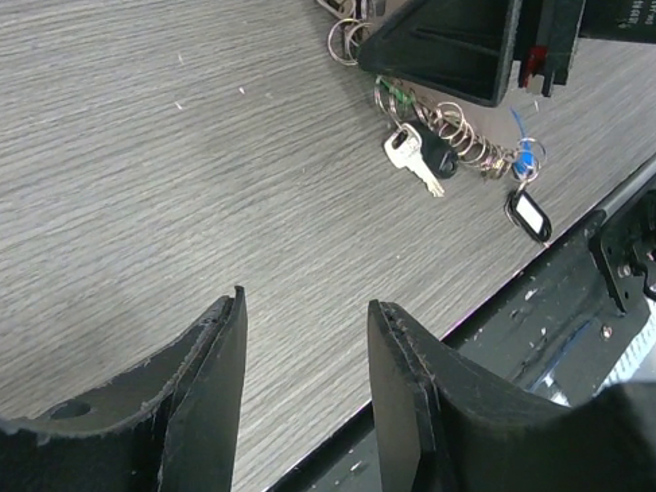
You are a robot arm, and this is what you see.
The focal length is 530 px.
Find any keys and give the pixel.
[418, 152]
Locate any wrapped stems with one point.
Wrapped stems not visible
